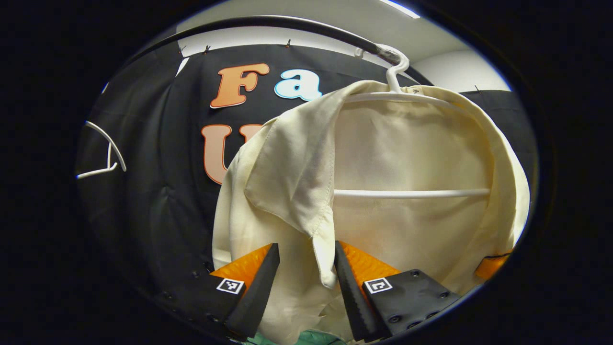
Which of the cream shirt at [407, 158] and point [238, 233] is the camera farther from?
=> Point [238, 233]
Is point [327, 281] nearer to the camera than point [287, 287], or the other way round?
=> Point [327, 281]
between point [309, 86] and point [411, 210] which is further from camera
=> Point [309, 86]
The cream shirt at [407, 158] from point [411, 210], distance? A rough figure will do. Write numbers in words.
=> Five centimetres
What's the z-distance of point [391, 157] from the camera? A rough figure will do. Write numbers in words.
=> Eleven centimetres
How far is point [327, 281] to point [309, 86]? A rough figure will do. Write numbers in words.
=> Eighty-five centimetres
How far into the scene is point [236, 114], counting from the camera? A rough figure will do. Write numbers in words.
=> Sixty-two centimetres
